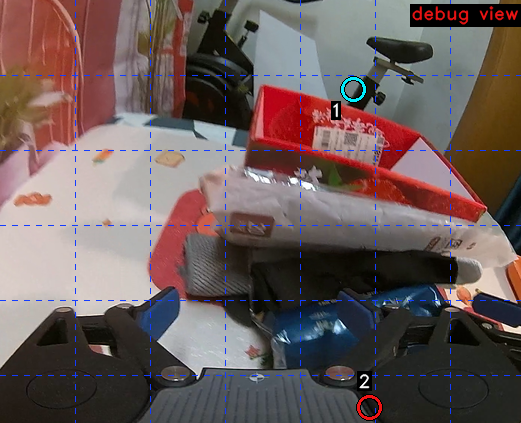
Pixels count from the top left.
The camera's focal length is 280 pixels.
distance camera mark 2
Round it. 5 cm
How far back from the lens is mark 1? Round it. 116 cm
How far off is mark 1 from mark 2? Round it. 133 cm
